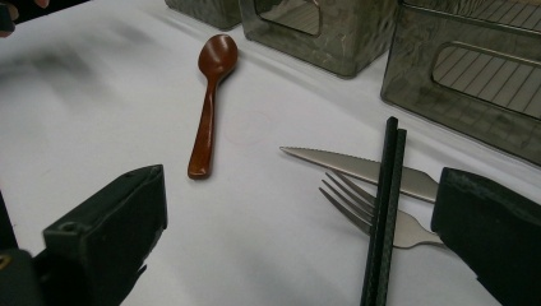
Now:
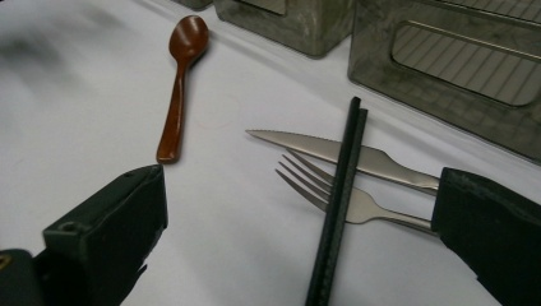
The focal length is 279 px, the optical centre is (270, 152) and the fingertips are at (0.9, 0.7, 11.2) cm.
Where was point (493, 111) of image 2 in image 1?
[538, 133]
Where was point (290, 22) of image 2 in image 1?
[321, 42]
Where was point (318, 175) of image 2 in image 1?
[360, 195]
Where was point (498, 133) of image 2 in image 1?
out of view
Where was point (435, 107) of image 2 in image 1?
[476, 129]
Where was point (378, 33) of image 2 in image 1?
[416, 54]
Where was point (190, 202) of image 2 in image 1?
[224, 219]
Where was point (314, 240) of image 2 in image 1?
[359, 265]
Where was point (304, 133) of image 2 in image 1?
[340, 152]
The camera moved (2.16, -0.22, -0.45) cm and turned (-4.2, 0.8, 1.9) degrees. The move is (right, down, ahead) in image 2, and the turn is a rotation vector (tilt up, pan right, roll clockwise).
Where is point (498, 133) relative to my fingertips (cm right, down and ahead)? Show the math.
Match in image 1: out of view, so can't triangulate
Depth ≈ 17.1 cm
Right of the camera ≈ 14.2 cm
Down from the camera ≈ -1.2 cm
From the fingertips = (right, down, depth) - fingertips = (14.2, -1.2, 17.1) - (0.9, 0.7, 11.2) = (13.3, -1.9, 5.9) cm
Is that point where the fingertips would close? no
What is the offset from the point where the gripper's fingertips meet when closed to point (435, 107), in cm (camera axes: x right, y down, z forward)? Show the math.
Match in image 1: (476, 129)
Lens distortion: small
With the camera's turn undone = (476, 129) rotated by (4.2, -0.8, -1.9) degrees = (471, 102)
Shift in x = 471 - 435 = 36 px
Pixels from centre = 471 - 270 = 201 px
Depth = (focal length × move right - pixels from centre × move ahead) / shift = (279 × 2.16 - 201 × (-0.45)) / 36 = (602.64 - (-90.45)) / 36 = 693.09 / 36 = 19.3 cm
Right of the camera ≈ 11.6 cm
Down from the camera ≈ -3.2 cm
From the fingertips = (right, down, depth) - fingertips = (11.6, -3.2, 19.3) - (0.9, 0.7, 11.2) = (10.7, -3.9, 8.1) cm
Is that point where the fingertips would close? no
